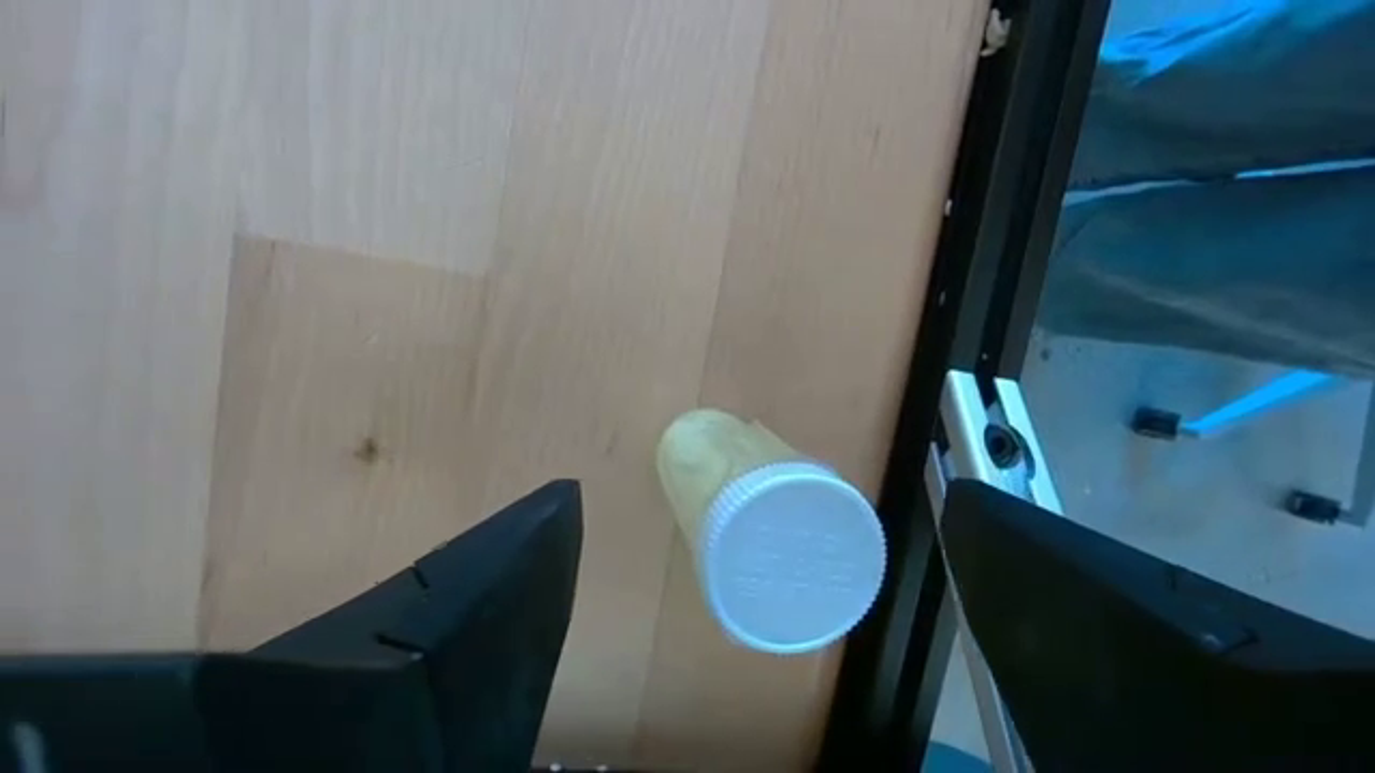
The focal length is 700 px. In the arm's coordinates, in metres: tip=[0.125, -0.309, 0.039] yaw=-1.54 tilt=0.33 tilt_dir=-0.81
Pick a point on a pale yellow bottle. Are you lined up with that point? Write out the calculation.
Pale yellow bottle: at (772, 540)
Spot straight below the gripper: (757, 514)
Error right in the image ≈ -0.002 m
Error up in the image ≈ 0.000 m
Image right, in the arm's axes = (cos(yaw), sin(yaw)) = (cos(-1.54), sin(-1.54)) = (0.031, -1.000)
Image up, in the arm's axes = (-sin(yaw), cos(yaw)) = (1.000, 0.031)
Move = error right × image right + error up × image up = -0.002 × (0.031, -1.000) + 0.000 × (1.000, 0.031) = (0.000, 0.002) m
New position = tip + move = (0.125, -0.309) + (0.000, 0.002) = (0.125, -0.307) m
Distance to move = √(0.000² + 0.002²) = 0.002 m
Lined up (within 0.02 m)? 0.002 < 0.02, so yes
